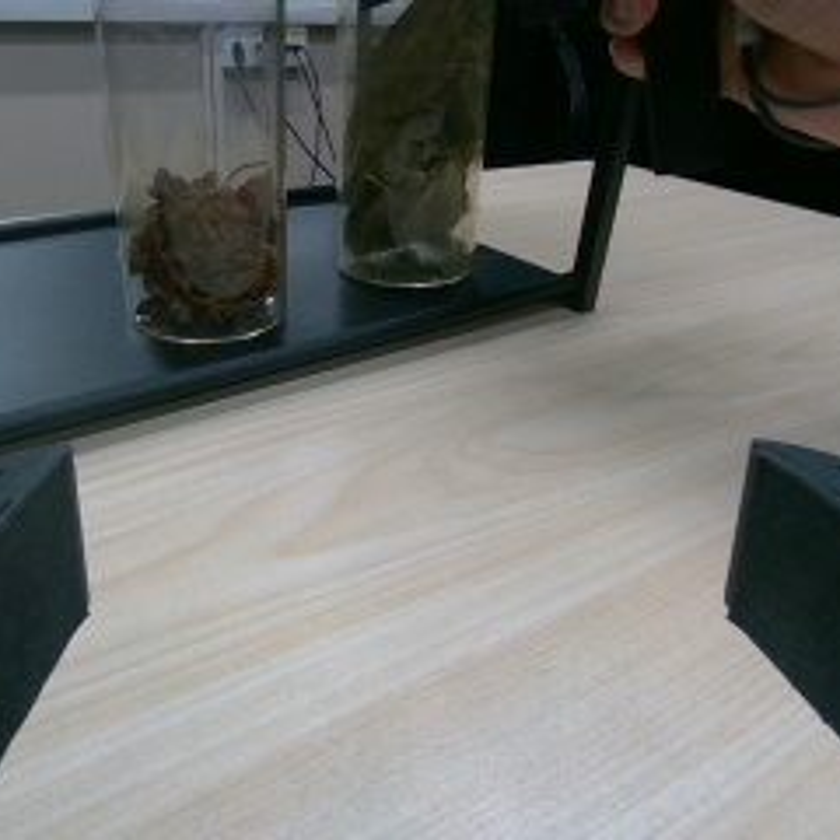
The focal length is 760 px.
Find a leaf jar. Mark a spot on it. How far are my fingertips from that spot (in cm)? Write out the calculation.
Where the fingertips would meet: at (410, 470), depth ≈ 11.4 cm
Leaf jar: at (411, 159), depth ≈ 31.8 cm
Forward = object depth − fingertip depth = 31.8 − 11.4 = 20.4 cm
Right of the fingertips ≈ 1.8 cm
Down from the fingertips ≈ -11.7 cm
Distance = √(forward² + right² + down²) = √(20.4² + 1.8² + (-11.7)²) = 23.6 cm
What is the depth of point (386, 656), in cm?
17.1
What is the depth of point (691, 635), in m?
0.180
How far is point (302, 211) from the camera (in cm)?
45.9
